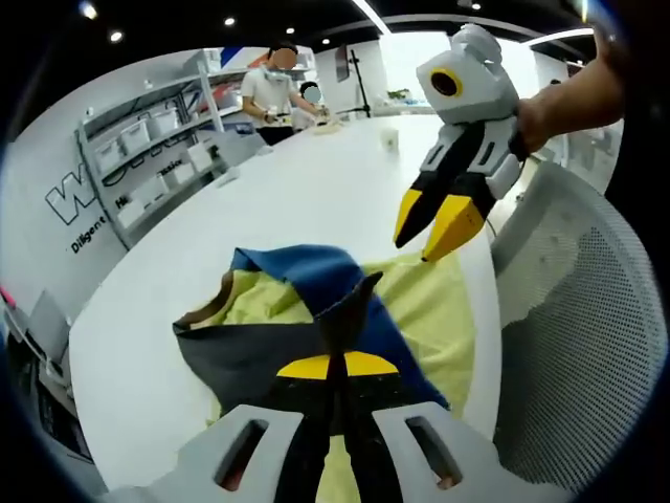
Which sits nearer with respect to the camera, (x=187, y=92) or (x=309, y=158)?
(x=309, y=158)

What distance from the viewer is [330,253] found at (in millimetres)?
279

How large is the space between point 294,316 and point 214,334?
0.366ft

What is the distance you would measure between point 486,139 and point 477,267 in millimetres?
197

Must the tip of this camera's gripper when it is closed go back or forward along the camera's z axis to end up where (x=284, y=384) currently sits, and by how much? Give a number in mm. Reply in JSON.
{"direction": "back", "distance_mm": 50}

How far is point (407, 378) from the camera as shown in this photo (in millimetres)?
173

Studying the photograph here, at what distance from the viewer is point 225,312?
11.14 inches

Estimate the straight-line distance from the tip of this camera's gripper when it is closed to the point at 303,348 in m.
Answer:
0.110

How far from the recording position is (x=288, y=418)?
2.06 inches

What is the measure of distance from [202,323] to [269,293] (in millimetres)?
113

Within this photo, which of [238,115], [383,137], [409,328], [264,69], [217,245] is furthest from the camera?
[238,115]

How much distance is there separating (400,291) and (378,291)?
0.027 meters

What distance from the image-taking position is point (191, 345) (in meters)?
0.227

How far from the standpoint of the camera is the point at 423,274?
0.277m

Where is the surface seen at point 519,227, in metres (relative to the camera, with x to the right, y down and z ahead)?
(0.256, -0.033, 0.236)

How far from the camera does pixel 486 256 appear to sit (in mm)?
279

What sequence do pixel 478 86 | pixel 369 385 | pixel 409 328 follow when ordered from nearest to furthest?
1. pixel 369 385
2. pixel 478 86
3. pixel 409 328

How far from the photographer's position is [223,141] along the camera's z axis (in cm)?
185.2

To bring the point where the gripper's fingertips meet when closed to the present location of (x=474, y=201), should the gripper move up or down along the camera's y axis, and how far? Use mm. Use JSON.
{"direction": "up", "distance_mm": 82}

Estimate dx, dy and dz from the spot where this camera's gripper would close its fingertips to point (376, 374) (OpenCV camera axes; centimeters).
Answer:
(1.8, 0.2, -4.1)

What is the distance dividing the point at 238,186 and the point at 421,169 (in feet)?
2.700

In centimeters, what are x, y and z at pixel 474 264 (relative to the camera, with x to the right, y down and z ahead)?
(19.3, 1.9, 27.4)

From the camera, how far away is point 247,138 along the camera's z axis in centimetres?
137.6

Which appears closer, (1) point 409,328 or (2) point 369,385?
(2) point 369,385

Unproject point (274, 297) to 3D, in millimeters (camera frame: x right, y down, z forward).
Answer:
(-86, 61, 285)

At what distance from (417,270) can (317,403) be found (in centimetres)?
24.2

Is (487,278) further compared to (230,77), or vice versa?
(230,77)
